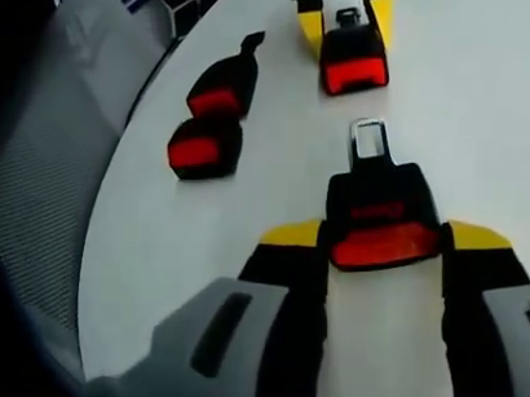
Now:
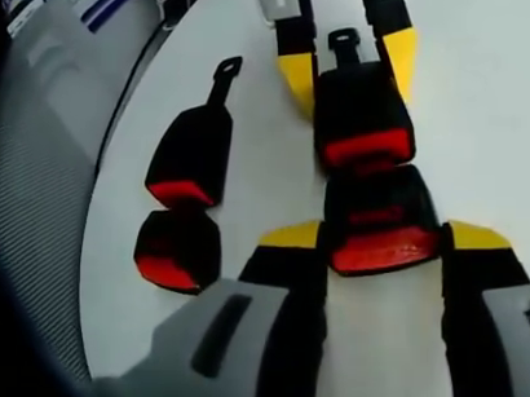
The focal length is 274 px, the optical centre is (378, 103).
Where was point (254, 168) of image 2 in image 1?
[273, 94]
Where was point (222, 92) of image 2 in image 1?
[250, 50]
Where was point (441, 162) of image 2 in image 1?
[414, 82]
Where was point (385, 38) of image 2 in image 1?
[372, 1]
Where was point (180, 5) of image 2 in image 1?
[191, 15]
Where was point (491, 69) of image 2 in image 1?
[459, 31]
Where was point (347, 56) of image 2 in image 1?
[347, 24]
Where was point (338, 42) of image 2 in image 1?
[343, 16]
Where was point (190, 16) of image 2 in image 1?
[213, 11]
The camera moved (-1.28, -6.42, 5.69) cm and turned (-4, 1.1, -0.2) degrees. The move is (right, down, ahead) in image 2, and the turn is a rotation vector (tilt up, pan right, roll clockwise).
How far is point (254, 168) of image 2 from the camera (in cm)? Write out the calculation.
In image 1: (273, 94)
Lens distortion: too large to triangulate
Depth by eye ≈ 15.8 cm
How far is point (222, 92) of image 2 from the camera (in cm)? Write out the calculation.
In image 1: (250, 50)
Lens distortion: too large to triangulate
Depth by eye ≈ 20.2 cm
